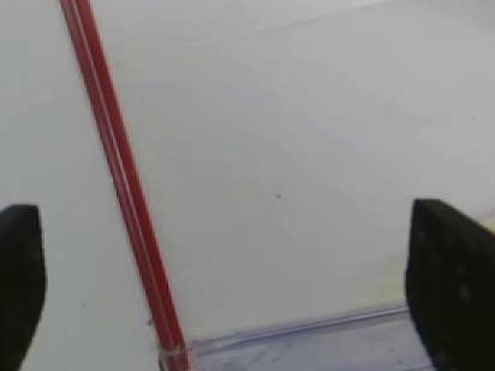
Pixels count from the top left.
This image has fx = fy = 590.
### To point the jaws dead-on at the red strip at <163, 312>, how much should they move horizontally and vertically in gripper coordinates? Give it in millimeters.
25 millimeters to the left, then 107 millimeters down

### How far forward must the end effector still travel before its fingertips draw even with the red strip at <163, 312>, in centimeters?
Roughly 10.5 centimeters

